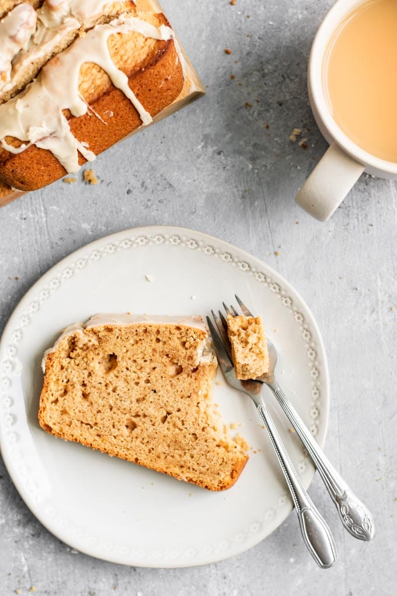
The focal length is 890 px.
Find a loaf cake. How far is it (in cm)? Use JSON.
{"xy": [142, 396], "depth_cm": 49.7}
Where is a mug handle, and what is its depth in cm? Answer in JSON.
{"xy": [329, 183], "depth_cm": 43.5}
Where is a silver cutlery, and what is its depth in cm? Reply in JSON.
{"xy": [294, 482], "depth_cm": 48.9}
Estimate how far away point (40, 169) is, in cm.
44.3
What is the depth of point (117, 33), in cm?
42.3
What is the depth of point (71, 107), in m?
0.425
